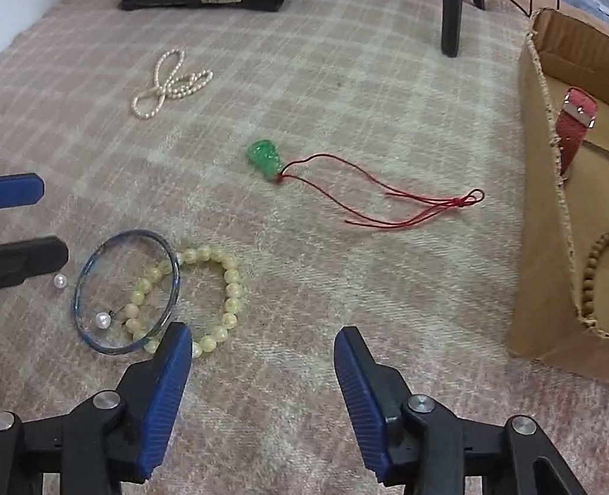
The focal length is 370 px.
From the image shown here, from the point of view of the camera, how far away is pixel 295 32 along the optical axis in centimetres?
28.0

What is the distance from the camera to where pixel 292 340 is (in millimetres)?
164

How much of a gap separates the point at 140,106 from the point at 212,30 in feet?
0.377

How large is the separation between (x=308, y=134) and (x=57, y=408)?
0.217 meters

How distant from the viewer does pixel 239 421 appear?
148 millimetres

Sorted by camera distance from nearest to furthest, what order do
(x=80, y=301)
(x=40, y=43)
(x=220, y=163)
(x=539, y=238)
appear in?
(x=539, y=238) < (x=80, y=301) < (x=220, y=163) < (x=40, y=43)

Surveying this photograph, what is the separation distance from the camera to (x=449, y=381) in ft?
0.493

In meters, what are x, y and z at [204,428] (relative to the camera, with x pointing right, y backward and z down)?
(-0.042, -0.146, 0.082)

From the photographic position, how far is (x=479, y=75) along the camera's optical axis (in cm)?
24.6

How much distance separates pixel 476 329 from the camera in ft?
0.527

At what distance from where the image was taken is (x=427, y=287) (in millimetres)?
171

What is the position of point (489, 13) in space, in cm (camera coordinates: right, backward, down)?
(21.0, -30.0, -24.6)

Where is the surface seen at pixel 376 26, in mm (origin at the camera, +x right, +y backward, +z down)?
(71, -282, -196)

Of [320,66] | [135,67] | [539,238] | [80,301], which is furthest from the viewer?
[135,67]

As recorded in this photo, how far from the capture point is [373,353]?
0.159m

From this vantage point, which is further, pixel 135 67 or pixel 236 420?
pixel 135 67

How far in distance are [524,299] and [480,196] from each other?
68mm

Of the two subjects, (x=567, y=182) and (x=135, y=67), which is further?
(x=135, y=67)

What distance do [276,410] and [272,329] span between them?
3.8cm

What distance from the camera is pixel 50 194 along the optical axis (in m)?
0.214

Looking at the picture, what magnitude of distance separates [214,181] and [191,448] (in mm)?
145

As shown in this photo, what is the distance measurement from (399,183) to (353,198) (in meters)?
0.028

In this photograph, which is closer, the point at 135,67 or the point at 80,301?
the point at 80,301
